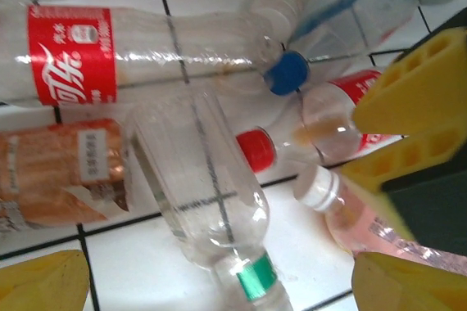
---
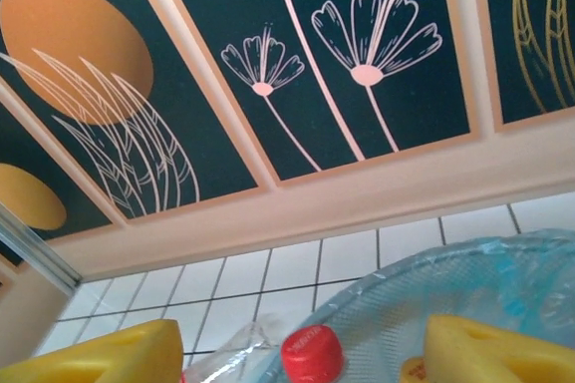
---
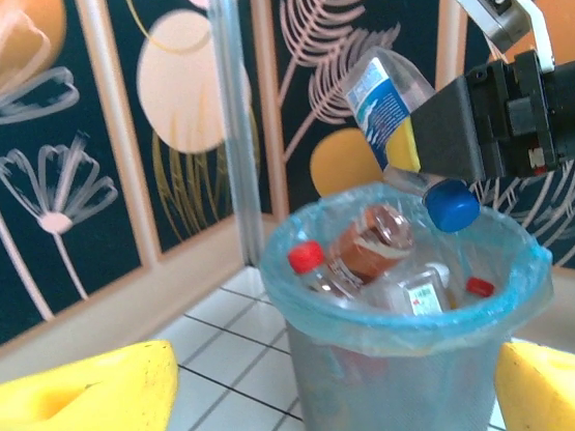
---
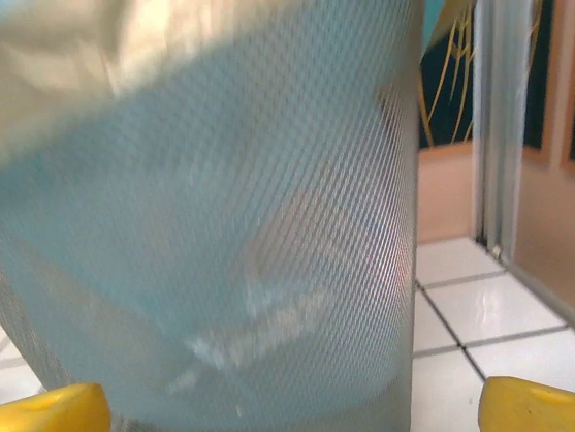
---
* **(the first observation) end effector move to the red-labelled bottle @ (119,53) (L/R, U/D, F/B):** Left by 6 centimetres, up by 4 centimetres, forward by 13 centimetres.
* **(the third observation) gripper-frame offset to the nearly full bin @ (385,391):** Right by 4 centimetres, down by 21 centimetres, forward by 17 centimetres.
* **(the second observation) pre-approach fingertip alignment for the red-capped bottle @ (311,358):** Right by 1 centimetre, down by 8 centimetres.
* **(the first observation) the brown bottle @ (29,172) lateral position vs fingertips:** Left by 9 centimetres.
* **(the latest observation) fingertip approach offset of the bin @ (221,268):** 4 centimetres.
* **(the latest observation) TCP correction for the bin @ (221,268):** Left by 2 centimetres, up by 1 centimetre.
